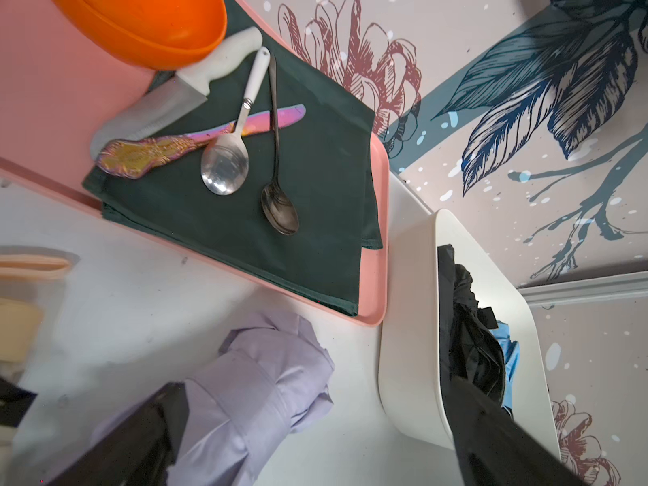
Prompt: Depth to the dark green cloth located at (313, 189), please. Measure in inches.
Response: ~11.6 inches

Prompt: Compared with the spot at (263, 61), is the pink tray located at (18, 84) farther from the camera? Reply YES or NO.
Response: NO

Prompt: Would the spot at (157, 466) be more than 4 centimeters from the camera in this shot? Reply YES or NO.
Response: YES

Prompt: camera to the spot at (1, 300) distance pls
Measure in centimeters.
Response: ~11.5 centimeters

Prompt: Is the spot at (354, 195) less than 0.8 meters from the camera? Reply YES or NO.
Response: YES

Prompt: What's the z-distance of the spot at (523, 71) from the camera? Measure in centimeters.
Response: ~36.7 centimeters

